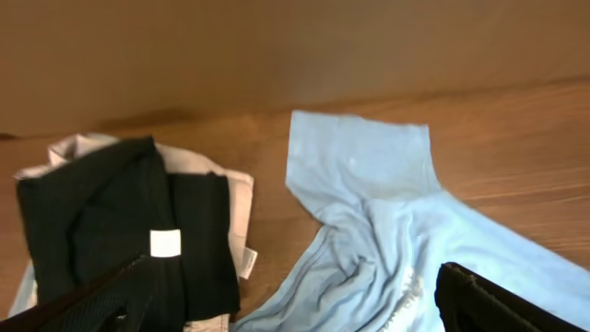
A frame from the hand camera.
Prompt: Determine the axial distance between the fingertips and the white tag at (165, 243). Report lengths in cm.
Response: 17.0 centimeters.

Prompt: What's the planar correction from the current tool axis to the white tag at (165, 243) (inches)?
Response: 5.3 inches to the left; 5.3 inches down.

